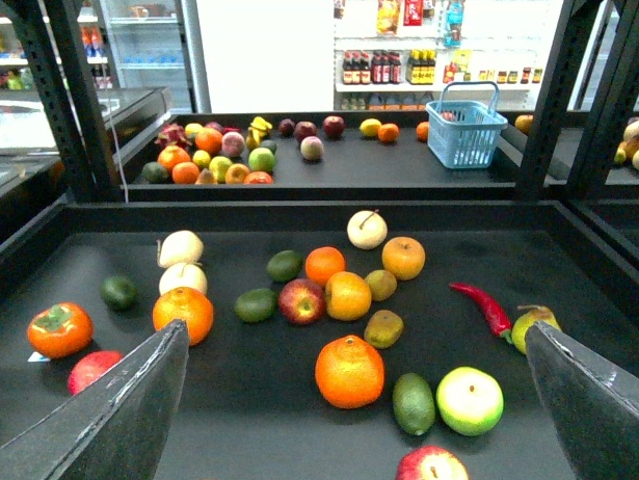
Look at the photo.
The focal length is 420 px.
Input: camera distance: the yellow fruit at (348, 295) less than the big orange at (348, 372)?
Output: no
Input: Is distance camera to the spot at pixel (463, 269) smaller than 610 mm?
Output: no
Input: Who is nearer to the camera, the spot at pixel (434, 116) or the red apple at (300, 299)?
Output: The red apple at (300, 299) is in front.
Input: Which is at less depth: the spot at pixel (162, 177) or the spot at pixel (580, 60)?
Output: Closer: the spot at pixel (580, 60)
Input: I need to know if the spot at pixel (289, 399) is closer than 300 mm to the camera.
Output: no
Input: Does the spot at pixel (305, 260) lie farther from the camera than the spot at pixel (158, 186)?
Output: no
